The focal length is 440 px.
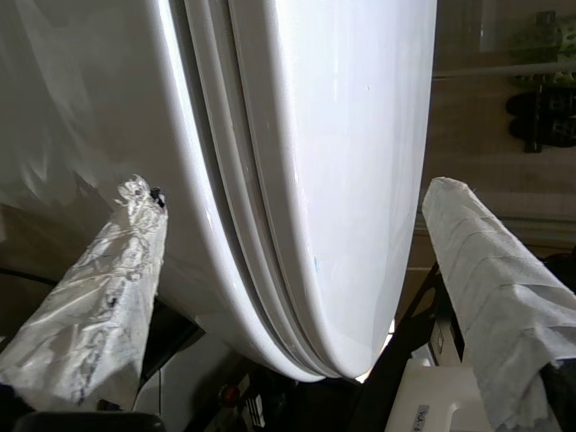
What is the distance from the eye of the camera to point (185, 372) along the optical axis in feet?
1.58

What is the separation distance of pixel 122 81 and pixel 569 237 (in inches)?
49.82

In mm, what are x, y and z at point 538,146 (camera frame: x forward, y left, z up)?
(1581, -868, 242)

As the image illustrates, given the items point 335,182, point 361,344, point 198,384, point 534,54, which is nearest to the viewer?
point 335,182

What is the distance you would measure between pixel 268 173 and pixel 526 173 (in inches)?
65.47

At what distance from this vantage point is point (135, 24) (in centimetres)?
15.6

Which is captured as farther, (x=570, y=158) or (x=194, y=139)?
(x=570, y=158)

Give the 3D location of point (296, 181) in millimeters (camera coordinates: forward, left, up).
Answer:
(183, -3, 14)

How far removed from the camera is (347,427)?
419 millimetres

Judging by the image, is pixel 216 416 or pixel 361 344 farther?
pixel 216 416

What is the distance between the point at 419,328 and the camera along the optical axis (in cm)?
52.1

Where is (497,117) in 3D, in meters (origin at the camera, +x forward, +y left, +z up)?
(1.621, -0.749, 0.353)

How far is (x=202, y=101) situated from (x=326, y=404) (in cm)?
39.7

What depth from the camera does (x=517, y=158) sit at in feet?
5.29

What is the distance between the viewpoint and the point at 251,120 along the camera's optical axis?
0.17m

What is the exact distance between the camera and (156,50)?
0.517 feet

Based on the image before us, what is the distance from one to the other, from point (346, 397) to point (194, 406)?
18.0cm

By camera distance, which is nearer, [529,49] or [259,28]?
[259,28]

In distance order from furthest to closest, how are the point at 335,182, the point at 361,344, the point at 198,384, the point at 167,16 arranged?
the point at 198,384 → the point at 361,344 → the point at 335,182 → the point at 167,16

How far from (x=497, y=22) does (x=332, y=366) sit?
1.60 meters

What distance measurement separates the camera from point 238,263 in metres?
0.21

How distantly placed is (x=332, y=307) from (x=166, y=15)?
168mm

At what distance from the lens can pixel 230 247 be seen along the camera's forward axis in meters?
0.21
